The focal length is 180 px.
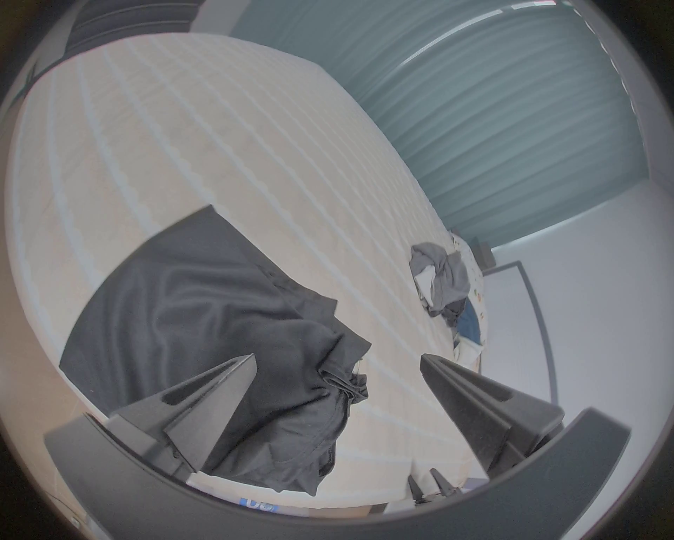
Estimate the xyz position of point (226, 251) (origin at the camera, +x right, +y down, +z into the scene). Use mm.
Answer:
(-117, -20, 177)

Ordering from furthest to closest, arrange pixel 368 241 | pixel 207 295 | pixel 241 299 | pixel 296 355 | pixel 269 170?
pixel 368 241 > pixel 269 170 > pixel 296 355 > pixel 241 299 > pixel 207 295

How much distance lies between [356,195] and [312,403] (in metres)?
0.42

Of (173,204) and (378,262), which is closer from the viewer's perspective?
(173,204)

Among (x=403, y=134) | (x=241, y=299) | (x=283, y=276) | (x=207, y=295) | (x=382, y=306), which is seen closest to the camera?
(x=207, y=295)

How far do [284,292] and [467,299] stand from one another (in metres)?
0.69

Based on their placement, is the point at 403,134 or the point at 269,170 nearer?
the point at 269,170

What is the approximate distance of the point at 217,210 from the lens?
191 millimetres

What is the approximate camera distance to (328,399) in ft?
0.66

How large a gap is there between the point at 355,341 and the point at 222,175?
301mm

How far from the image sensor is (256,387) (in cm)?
15.4

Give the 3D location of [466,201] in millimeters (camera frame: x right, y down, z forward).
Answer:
(1098, -579, 1279)

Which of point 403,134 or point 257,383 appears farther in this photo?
point 403,134

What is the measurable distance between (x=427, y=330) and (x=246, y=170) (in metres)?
0.55

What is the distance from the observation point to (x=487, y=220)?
129.7 centimetres

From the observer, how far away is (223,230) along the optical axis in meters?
0.18

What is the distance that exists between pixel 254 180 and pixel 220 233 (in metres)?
0.11

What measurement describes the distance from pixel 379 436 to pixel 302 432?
181mm

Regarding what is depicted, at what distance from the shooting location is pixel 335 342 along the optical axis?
0.24m

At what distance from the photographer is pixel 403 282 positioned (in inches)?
17.32

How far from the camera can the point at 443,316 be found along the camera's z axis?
0.60 meters

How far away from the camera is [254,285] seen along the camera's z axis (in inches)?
7.31

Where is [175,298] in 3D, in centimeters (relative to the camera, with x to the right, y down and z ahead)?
(-14.4, 2.5, 13.0)
